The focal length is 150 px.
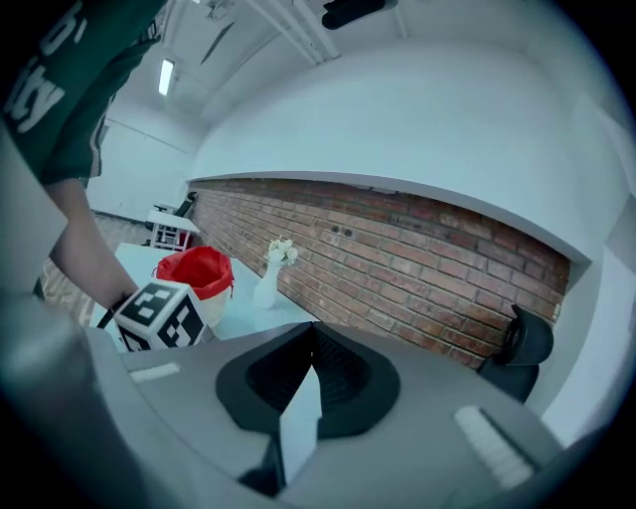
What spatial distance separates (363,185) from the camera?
67.7 centimetres

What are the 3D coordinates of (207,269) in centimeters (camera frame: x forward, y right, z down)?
(38.0, -31.5, 5.6)

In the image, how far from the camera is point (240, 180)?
135.5cm

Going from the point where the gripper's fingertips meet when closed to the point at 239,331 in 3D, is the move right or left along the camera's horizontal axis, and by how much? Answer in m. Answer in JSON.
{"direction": "left", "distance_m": 0.245}

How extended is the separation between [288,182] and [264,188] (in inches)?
10.09

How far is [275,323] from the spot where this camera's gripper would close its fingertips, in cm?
53.5

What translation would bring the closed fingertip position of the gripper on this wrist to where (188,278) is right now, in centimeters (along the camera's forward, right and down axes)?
(22.4, -33.6, 2.3)

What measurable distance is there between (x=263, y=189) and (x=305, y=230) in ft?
1.911

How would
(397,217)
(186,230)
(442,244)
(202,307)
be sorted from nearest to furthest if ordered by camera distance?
1. (202,307)
2. (442,244)
3. (397,217)
4. (186,230)

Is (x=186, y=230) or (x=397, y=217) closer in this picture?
(x=397, y=217)

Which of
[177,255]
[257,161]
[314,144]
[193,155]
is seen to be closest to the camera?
[177,255]

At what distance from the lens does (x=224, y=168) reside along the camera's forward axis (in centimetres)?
137.0

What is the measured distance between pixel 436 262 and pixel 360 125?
2.296 feet

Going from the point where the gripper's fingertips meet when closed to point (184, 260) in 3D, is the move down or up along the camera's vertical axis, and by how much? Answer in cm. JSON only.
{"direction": "up", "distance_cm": 2.6}

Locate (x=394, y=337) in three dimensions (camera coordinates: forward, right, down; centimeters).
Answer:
(52.2, 31.8, 35.3)

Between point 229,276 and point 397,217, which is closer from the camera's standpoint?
point 229,276

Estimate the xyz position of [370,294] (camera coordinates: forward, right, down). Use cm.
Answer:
(60.5, 23.1, 18.8)

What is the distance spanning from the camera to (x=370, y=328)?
579mm

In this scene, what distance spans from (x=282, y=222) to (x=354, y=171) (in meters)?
0.540

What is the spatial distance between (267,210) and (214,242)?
0.908 meters

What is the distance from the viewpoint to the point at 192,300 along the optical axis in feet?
0.410

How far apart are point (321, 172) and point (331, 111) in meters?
0.441

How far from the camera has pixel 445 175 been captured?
38.5cm

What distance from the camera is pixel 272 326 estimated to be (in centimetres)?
53.3

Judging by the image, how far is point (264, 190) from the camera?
110.0 centimetres

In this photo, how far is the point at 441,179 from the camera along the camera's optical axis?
1.287 ft

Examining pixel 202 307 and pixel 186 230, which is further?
pixel 186 230
